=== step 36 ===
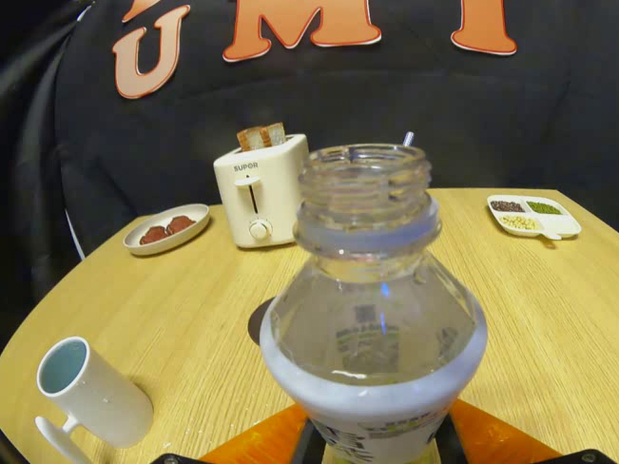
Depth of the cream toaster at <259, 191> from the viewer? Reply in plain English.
Measured from the camera, the cream toaster at <259, 191> is 16.6 inches away.
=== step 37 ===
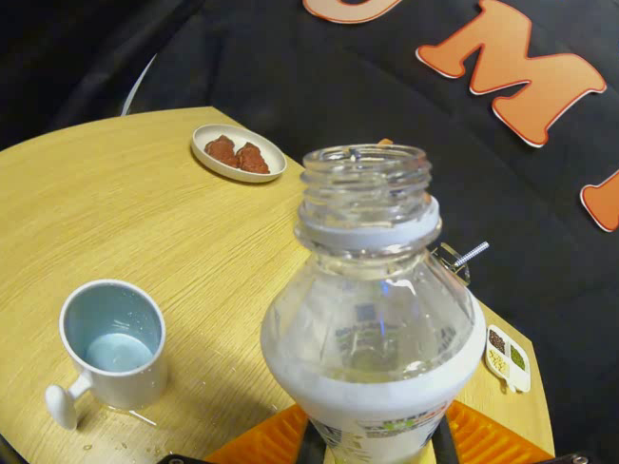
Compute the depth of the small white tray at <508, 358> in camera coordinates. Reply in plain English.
The small white tray at <508, 358> appears at a camera distance of 17.7 inches.
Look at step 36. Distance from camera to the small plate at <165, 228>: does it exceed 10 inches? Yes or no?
Yes.
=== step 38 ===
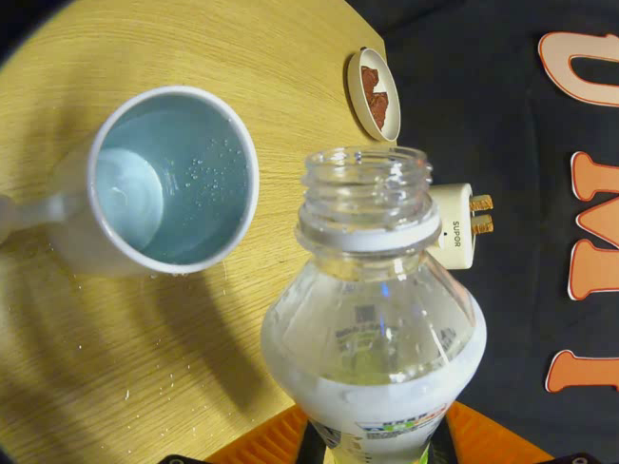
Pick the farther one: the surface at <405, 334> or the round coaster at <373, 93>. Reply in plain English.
Measured from the camera, the farther of the surface at <405, 334> and the round coaster at <373, 93> is the round coaster at <373, 93>.
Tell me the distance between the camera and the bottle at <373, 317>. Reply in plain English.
The scene depth at the bottle at <373, 317> is 2.8 inches.
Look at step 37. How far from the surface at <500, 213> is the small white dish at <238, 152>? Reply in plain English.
The segment joining the small white dish at <238, 152> and the surface at <500, 213> has a length of 22.4 inches.
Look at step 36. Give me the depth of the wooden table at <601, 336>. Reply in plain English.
The depth of the wooden table at <601, 336> is 6.8 inches.
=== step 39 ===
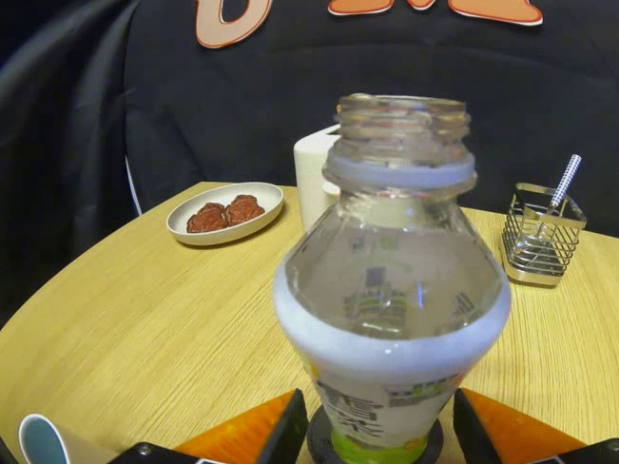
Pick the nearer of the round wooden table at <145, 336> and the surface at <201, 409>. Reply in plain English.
Between the surface at <201, 409> and the round wooden table at <145, 336>, the nearer to the camera turns out to be the surface at <201, 409>.
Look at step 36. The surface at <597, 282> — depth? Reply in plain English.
The scene depth at the surface at <597, 282> is 9.4 inches.
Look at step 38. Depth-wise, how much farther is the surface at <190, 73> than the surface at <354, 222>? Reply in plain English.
The front-to-back separation from the surface at <354, 222> back to the surface at <190, 73> is 6.9 inches.
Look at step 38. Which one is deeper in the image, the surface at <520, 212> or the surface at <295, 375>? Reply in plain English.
As for the surface at <295, 375> and the surface at <520, 212>, the farther away is the surface at <520, 212>.
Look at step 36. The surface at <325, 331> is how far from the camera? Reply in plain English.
From where the picture was taken, the surface at <325, 331> is about 2.8 inches away.
